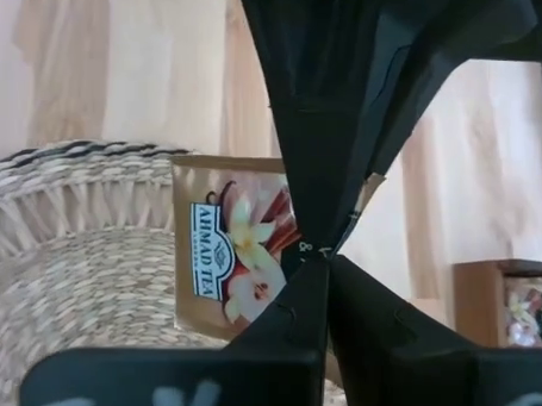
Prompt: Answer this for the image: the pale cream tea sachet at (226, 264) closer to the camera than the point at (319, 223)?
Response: no

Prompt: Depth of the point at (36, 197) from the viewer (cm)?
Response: approx. 25.7 cm

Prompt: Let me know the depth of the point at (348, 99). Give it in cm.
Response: approx. 9.6 cm

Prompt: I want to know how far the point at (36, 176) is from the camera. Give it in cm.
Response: approx. 26.0 cm

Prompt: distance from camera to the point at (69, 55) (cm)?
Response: approx. 28.6 cm

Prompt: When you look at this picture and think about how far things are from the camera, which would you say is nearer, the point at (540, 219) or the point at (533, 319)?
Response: the point at (533, 319)

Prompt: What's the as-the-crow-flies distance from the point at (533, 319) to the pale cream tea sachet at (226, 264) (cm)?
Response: approx. 30.6 cm

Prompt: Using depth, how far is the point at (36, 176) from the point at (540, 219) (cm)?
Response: approx. 47.0 cm

